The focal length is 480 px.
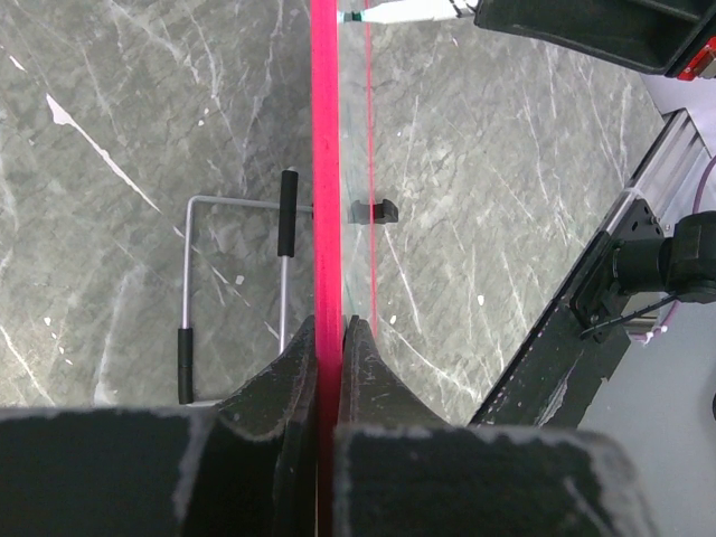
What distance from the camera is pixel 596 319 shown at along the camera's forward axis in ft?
1.827

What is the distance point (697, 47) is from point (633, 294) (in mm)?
452

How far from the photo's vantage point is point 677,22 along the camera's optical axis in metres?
0.183

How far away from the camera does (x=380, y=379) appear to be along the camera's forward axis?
3.67 inches

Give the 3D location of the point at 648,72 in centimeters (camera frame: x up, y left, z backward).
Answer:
(8.1, -12.0, -19.7)

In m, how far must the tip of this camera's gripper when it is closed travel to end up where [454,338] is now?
0.337

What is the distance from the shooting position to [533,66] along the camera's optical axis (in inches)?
21.55

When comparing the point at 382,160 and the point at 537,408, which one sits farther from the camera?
the point at 537,408

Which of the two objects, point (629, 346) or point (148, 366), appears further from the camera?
point (629, 346)

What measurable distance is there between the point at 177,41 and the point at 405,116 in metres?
0.206

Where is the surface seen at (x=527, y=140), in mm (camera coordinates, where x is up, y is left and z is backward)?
(142, -188, -534)

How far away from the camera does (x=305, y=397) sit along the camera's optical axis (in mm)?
85

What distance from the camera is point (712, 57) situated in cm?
18.5

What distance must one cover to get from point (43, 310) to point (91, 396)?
0.210 ft

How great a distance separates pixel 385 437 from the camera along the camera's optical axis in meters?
0.033

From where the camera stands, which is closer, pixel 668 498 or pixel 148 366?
pixel 148 366

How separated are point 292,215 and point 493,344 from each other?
0.248 m

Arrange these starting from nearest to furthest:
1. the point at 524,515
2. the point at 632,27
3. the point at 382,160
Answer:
the point at 524,515 < the point at 632,27 < the point at 382,160

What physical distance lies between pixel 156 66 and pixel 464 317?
0.342m

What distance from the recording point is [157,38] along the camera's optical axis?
0.352 m

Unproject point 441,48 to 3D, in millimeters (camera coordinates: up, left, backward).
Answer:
(220, -84, -483)

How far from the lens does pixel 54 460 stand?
1.26 inches

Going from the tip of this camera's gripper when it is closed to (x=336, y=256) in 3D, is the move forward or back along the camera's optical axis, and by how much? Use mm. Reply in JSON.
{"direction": "back", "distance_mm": 41}

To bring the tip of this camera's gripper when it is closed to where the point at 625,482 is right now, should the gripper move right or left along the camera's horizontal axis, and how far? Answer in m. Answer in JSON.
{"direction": "right", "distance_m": 0.023}

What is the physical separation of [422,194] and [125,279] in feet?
0.875

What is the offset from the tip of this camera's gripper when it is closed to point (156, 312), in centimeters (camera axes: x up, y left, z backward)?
(-1.3, 13.7, -19.1)

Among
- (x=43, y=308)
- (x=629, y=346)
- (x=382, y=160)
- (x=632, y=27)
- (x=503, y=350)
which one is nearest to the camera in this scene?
(x=632, y=27)
